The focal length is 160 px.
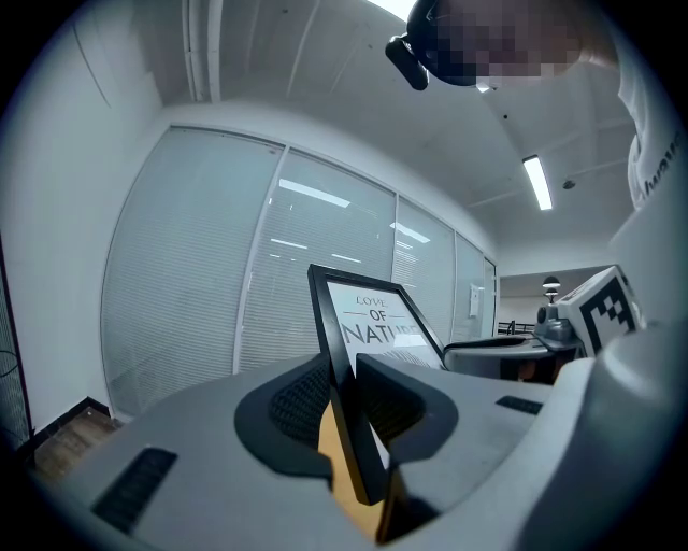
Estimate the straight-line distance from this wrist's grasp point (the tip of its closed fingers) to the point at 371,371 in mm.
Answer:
26

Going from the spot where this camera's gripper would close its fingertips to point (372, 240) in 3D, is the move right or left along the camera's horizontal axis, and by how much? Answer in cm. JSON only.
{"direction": "right", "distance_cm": 22.9}

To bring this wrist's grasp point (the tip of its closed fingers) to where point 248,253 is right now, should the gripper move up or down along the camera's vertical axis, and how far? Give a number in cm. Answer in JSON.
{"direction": "up", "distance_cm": 19.1}

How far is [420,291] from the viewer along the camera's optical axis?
154.8 cm

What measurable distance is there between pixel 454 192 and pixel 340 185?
2.053 meters

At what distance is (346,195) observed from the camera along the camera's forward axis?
126.4cm

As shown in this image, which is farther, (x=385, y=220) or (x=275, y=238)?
(x=385, y=220)

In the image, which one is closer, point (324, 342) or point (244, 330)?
point (324, 342)

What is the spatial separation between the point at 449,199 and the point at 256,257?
258.1cm

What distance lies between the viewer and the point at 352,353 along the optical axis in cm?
11.8

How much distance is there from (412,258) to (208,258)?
166.4 cm

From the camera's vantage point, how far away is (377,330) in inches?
5.36

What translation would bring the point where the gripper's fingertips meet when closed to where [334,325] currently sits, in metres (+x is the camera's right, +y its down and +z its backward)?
(-0.015, -0.014, -0.014)

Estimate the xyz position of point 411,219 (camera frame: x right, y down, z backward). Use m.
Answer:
(0.702, -0.593, -1.582)

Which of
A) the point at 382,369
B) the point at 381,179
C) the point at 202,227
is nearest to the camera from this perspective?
the point at 382,369

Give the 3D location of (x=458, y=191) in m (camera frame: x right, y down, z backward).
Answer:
(1.887, -1.396, -2.178)

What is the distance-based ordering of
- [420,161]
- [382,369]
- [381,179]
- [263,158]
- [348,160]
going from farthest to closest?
[420,161] → [381,179] → [348,160] → [263,158] → [382,369]

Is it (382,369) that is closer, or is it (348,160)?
(382,369)

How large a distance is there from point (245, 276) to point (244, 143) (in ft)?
3.344

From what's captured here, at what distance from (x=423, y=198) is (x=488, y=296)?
2313 millimetres

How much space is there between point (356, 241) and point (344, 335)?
1.190 m

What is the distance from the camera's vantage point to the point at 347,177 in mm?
1285

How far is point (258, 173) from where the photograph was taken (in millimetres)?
967

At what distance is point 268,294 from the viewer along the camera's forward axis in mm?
966

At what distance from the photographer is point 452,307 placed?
5.888ft

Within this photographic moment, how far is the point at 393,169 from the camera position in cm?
155.0

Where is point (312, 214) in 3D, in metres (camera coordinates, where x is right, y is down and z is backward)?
(-0.234, -0.443, -1.128)
